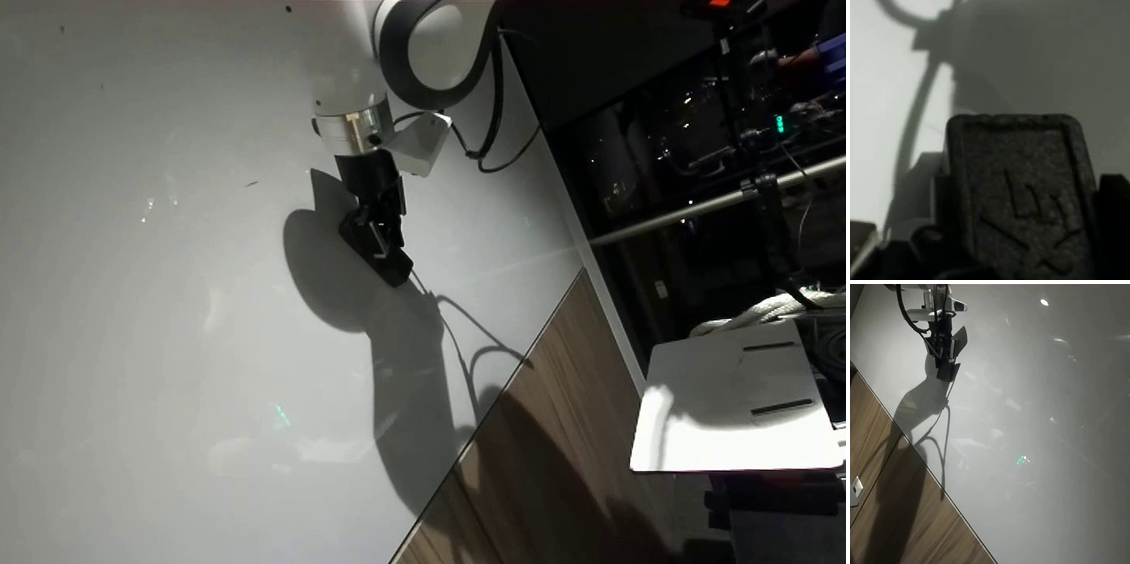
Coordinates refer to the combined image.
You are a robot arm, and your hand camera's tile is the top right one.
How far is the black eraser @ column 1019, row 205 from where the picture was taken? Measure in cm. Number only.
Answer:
15.2
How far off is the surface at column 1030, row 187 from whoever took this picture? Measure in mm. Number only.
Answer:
157
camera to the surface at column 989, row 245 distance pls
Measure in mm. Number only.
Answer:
144
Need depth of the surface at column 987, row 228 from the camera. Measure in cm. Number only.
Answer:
14.7
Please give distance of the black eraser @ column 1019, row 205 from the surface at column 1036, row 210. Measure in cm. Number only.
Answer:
0.5
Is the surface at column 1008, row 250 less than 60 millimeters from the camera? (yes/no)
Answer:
No
